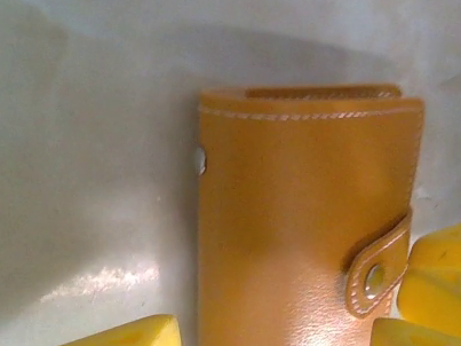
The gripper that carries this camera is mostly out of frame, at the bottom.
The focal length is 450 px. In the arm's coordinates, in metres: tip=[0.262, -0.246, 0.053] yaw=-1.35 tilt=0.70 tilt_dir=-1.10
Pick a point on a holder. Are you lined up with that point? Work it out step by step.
Holder: at (291, 240)
Going straight down, the gripper lands at: (212, 289)
Gap right in the image ~ 0.015 m
Gap up in the image ~ 0.013 m
Image right, in the arm's axes = (cos(yaw), sin(yaw)) = (cos(-1.35), sin(-1.35)) = (0.219, -0.976)
Image up, in the arm's axes = (-sin(yaw), cos(yaw)) = (0.976, 0.219)
Move = gap right * image right + gap up * image up = 0.015 * (0.219, -0.976) + 0.013 * (0.976, 0.219) = (0.016, -0.012) m
Goal = tip + move = (0.262, -0.246) + (0.016, -0.012) = (0.278, -0.258) m
Length of the move = sqrt(0.016**2 + (-0.012)**2) = 0.02000 m
Lined up (within 0.02 m)? 0.02000 >= 0.02, so no
